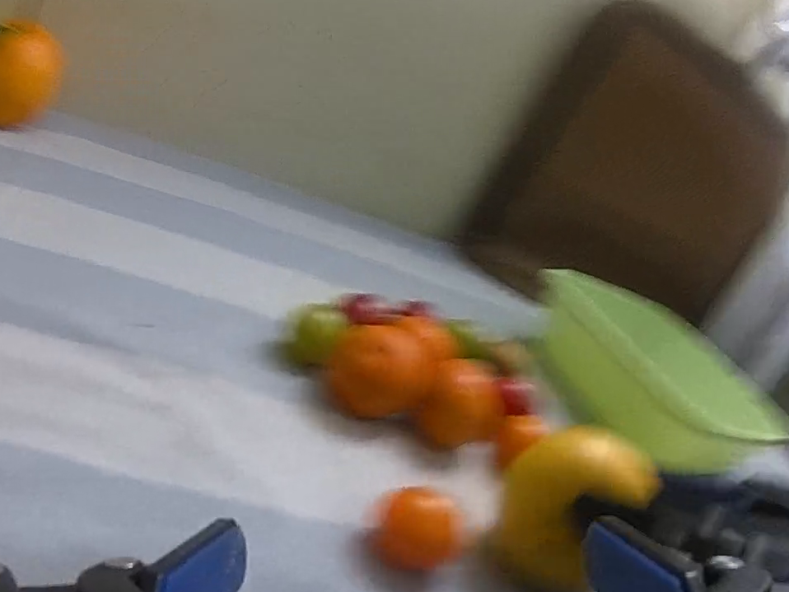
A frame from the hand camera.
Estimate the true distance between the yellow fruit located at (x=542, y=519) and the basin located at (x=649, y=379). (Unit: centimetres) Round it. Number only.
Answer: 14
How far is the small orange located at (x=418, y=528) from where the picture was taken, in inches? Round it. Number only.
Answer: 8
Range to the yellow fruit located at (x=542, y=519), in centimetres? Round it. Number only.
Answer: 22
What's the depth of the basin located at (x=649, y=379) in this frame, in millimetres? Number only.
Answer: 321
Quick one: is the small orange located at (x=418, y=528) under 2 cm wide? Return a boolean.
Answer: False
